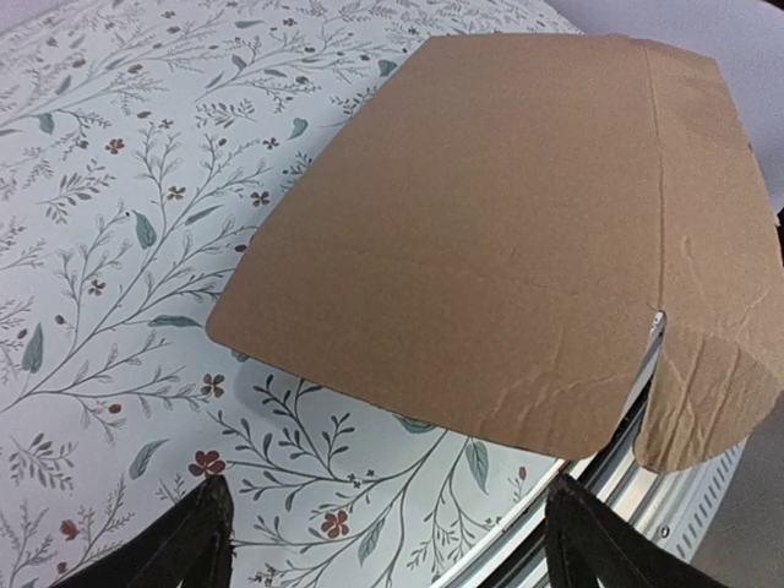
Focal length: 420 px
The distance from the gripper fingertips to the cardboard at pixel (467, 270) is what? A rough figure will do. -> 9 centimetres
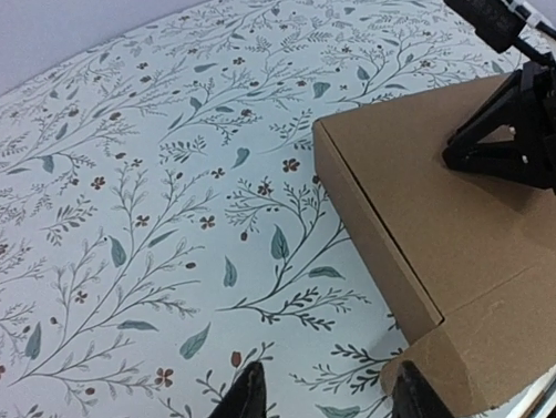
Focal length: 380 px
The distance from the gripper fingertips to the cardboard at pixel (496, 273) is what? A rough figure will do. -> 15 centimetres
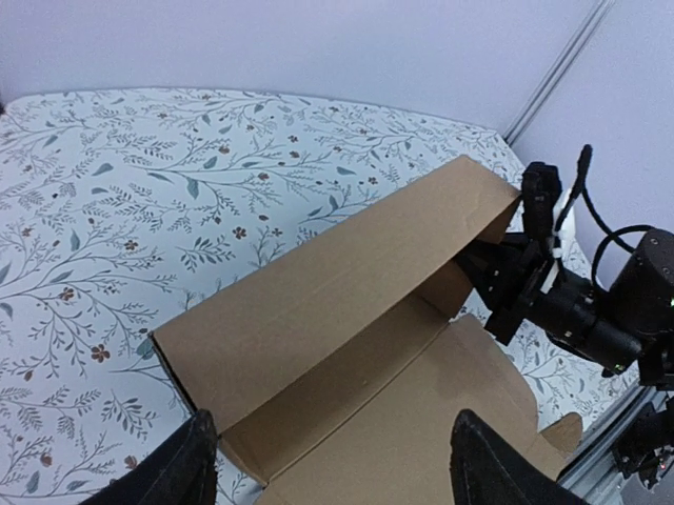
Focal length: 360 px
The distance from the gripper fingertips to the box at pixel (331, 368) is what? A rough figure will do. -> 25 centimetres
